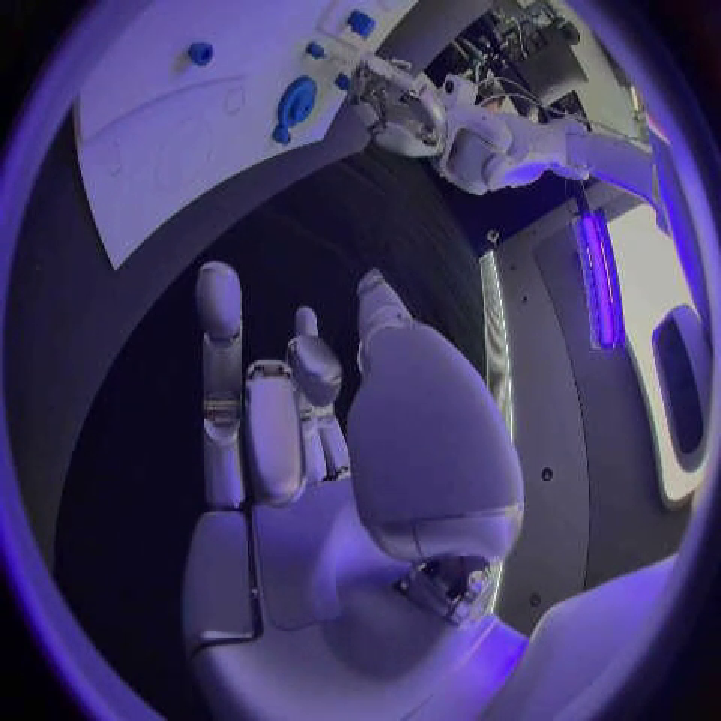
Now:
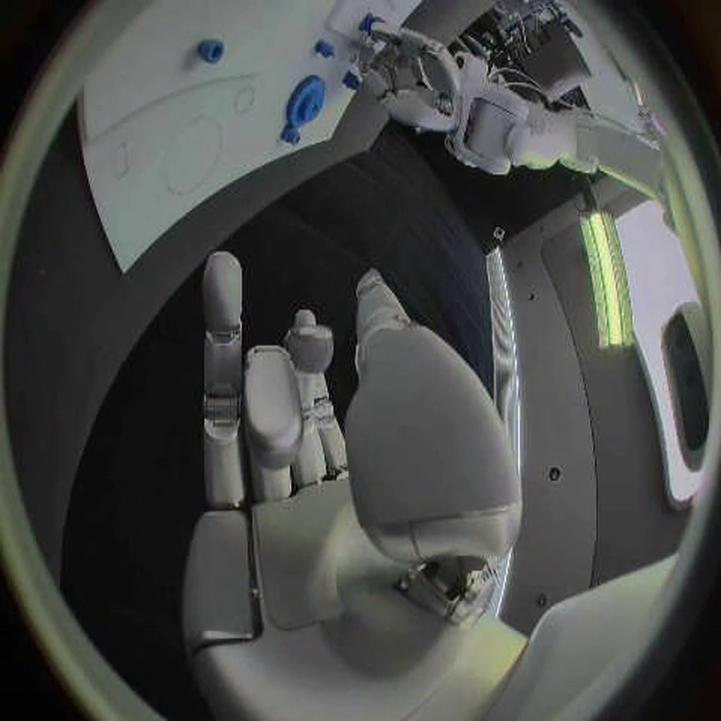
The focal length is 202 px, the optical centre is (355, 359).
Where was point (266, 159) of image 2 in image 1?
[258, 159]
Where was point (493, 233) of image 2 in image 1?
[486, 236]
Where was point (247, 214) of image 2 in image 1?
[238, 213]
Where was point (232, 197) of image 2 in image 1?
[223, 196]
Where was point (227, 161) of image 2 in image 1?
[218, 160]
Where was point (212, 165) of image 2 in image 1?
[203, 165]
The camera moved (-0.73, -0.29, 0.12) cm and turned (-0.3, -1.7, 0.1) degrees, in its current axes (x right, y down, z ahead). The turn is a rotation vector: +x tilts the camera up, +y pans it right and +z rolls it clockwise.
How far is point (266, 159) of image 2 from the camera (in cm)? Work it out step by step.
Same point in image 1: (258, 159)
Lens distortion: too large to triangulate
Depth ~ 20.9 cm
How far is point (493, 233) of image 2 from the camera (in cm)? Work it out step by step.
Same point in image 1: (486, 236)
Lens distortion: too large to triangulate
Depth ~ 212.7 cm
